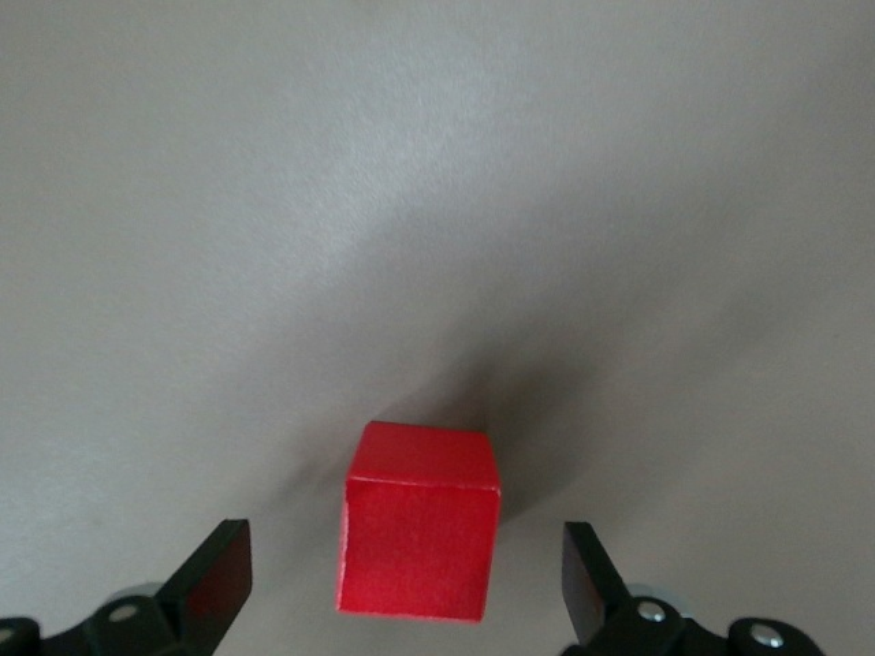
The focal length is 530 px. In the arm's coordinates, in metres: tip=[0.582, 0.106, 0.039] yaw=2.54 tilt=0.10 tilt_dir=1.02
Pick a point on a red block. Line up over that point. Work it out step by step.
Red block: at (417, 522)
Going straight down, the gripper lands at: (408, 534)
Gap right in the image ≈ 0.003 m
Gap up in the image ≈ 0.011 m
Image right, in the arm's axes = (cos(yaw), sin(yaw)) = (cos(2.54), sin(2.54)) = (-0.824, 0.566)
Image up, in the arm's axes = (-sin(yaw), cos(yaw)) = (-0.566, -0.824)
Move = gap right · image right + gap up · image up = 0.003 · (-0.824, 0.566) + 0.011 · (-0.566, -0.824) = (-0.009, -0.007) m
Goal = tip + move = (0.582, 0.106) + (-0.009, -0.007) = (0.573, 0.099) m
Length of the move = √((-0.009)² + (-0.007)²) = 0.011 m
Already lined up (within 0.02 m)? 0.011 < 0.02, so yes
